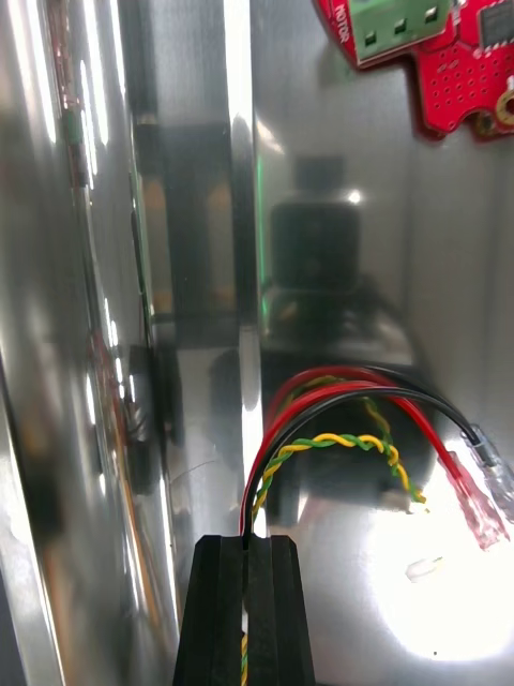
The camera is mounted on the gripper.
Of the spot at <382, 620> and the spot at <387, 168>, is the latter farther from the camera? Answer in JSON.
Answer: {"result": false}
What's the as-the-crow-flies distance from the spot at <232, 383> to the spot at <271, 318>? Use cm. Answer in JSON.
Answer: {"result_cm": 1.9}
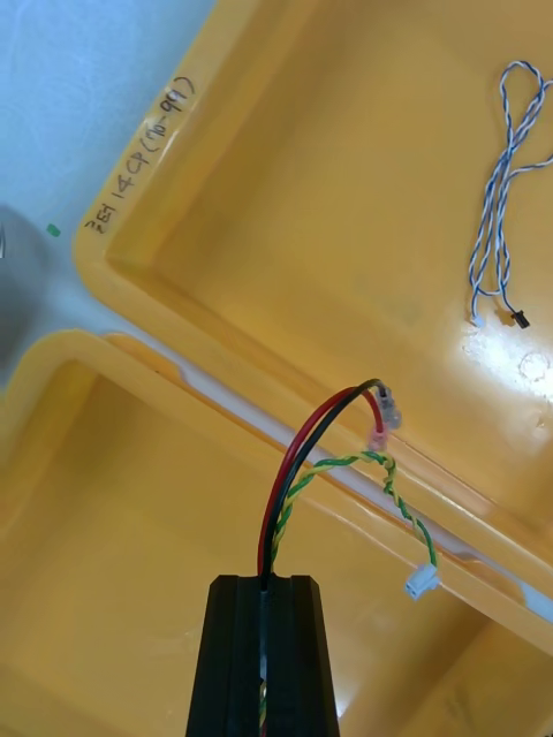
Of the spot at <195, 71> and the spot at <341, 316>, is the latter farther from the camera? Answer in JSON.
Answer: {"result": true}
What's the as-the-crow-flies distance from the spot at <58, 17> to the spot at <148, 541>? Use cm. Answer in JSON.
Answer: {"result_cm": 31.3}
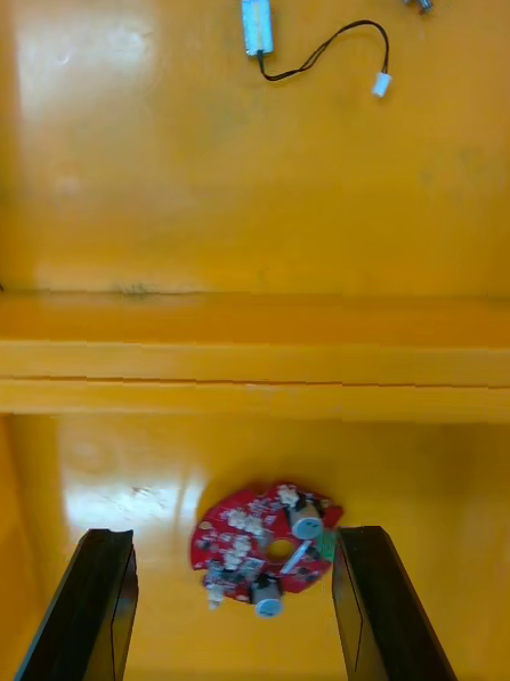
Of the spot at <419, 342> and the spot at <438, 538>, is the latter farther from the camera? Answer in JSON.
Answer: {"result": true}
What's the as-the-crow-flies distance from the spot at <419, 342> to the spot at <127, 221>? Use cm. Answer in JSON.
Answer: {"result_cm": 14.5}
